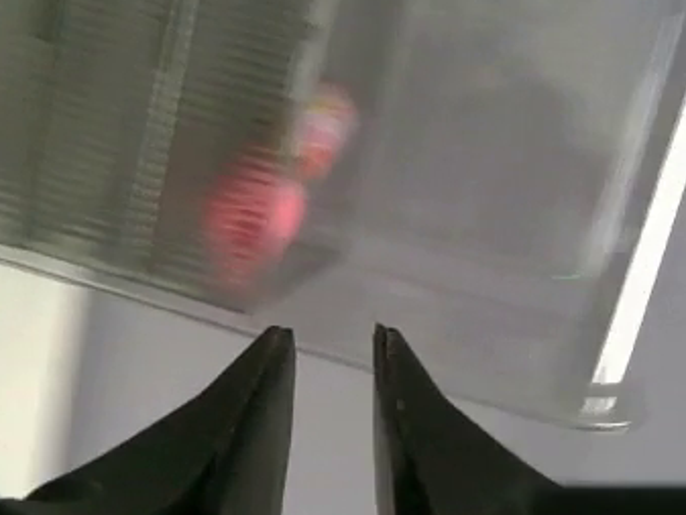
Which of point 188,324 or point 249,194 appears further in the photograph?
point 188,324

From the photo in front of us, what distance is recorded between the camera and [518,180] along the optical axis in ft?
1.546

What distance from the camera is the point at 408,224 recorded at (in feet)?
1.603

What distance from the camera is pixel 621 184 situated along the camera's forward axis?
0.481m

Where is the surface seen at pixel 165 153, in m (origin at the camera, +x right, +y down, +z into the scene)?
(-0.067, -0.039, 0.305)

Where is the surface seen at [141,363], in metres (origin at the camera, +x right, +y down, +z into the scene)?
(-0.143, 0.075, 0.570)

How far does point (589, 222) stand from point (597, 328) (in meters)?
0.072

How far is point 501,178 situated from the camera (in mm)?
472

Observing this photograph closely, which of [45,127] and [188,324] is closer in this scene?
[45,127]

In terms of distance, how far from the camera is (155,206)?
309 mm

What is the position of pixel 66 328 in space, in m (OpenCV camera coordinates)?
(-0.192, 0.050, 0.559)

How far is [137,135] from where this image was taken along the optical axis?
12.02 inches

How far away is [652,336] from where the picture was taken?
50.2cm

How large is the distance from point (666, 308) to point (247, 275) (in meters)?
0.304

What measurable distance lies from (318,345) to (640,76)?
0.264 m

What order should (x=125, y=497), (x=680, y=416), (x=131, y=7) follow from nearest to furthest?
(x=125, y=497)
(x=131, y=7)
(x=680, y=416)

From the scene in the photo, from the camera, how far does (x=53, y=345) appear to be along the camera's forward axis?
549mm

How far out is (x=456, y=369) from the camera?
0.527 meters

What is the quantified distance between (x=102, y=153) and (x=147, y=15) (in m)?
0.055

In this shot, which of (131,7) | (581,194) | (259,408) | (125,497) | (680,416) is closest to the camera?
(125,497)

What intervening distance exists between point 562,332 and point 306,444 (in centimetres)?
19.4

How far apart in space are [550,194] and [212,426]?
0.401 metres

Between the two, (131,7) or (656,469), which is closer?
(131,7)
